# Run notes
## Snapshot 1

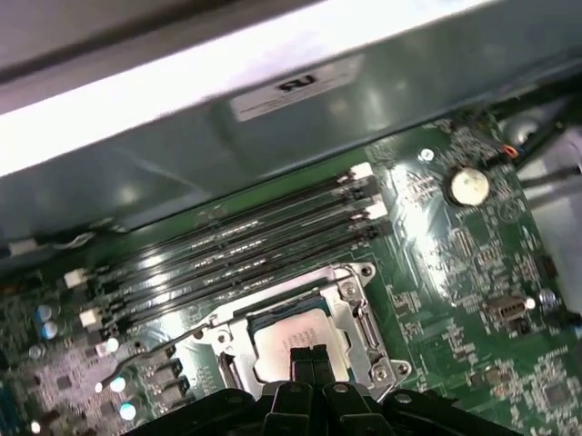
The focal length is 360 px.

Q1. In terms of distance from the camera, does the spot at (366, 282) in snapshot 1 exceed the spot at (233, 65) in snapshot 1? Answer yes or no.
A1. yes

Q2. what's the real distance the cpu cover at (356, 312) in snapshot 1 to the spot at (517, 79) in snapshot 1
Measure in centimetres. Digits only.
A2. 13.8

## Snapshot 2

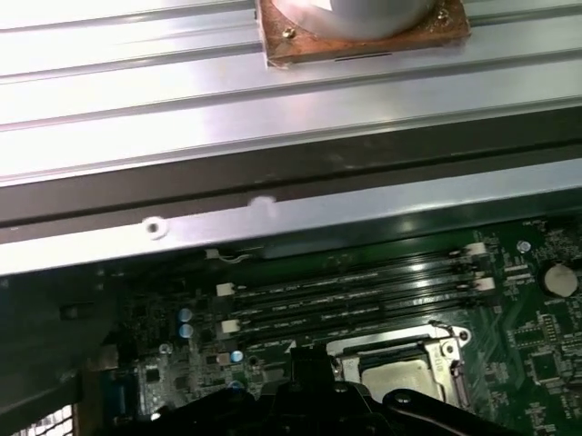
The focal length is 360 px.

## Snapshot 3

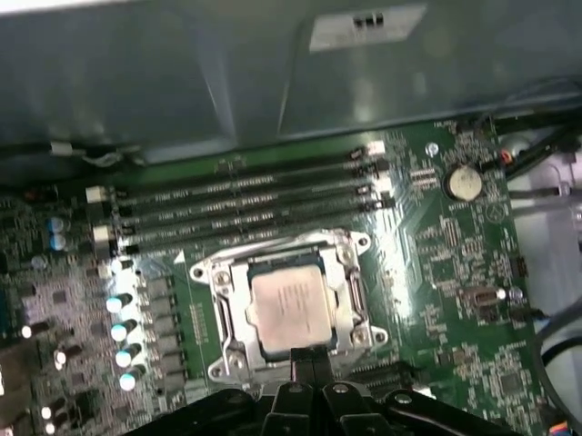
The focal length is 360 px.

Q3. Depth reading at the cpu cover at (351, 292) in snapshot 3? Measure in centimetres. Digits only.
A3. 20.0

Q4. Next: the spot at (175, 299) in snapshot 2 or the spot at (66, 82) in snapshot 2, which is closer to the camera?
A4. spot at (175, 299) in snapshot 2

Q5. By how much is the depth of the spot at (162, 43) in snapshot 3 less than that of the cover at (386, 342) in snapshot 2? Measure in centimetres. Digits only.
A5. 12.3

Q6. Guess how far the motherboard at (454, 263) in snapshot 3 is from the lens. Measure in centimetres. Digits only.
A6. 21.3

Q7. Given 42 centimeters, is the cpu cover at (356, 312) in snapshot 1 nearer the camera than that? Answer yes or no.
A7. yes

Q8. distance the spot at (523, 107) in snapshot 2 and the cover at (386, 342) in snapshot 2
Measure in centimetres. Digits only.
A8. 20.6

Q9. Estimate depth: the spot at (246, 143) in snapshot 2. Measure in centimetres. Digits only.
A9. 25.9

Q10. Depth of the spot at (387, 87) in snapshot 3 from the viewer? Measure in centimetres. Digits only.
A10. 14.9

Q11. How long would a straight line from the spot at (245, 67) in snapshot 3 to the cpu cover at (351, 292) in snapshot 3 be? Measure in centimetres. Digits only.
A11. 13.5

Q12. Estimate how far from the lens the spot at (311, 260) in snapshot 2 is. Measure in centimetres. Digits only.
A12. 22.2

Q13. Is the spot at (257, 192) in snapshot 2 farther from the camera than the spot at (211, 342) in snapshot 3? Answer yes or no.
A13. no

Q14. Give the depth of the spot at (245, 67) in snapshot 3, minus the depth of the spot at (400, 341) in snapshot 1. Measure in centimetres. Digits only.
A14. -8.2

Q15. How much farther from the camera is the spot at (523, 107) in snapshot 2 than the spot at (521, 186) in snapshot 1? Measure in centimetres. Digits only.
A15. 7.5

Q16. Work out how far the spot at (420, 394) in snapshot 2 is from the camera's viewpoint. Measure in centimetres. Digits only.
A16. 10.6

